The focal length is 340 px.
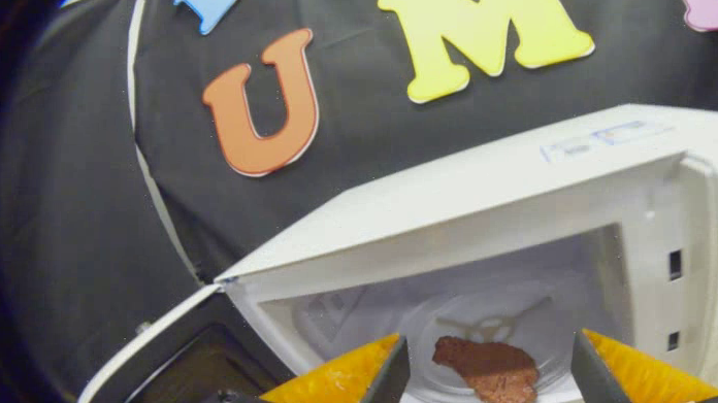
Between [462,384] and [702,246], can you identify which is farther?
[462,384]

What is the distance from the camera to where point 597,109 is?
443 mm

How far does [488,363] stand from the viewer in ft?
0.891

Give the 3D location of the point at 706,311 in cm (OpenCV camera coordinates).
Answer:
(18.0, 7.2, 9.3)

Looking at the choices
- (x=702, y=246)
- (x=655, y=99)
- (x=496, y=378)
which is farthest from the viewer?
(x=655, y=99)

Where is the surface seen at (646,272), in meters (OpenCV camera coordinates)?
(0.146, 0.044, 0.120)

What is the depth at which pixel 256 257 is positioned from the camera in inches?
10.41

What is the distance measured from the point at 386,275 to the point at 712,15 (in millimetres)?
798

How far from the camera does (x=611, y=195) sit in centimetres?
11.4

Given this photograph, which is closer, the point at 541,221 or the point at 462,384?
the point at 541,221

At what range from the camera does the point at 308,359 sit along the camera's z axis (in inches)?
9.79

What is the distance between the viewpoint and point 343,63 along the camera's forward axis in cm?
61.5

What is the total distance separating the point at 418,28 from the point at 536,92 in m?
0.268

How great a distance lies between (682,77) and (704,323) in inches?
22.46

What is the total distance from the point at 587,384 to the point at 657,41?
0.663 m

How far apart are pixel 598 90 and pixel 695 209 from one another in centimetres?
48.2

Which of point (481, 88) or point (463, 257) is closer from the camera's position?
point (463, 257)

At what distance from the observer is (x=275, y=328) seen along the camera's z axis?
9.36 inches

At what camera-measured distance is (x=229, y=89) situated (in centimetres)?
69.6

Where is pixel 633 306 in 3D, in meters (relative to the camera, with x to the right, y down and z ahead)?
(0.151, 0.071, 0.131)

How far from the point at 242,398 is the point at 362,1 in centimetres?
72.4

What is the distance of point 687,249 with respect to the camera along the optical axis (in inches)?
4.11

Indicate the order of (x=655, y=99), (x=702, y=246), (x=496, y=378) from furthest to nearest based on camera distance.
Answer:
1. (x=655, y=99)
2. (x=496, y=378)
3. (x=702, y=246)
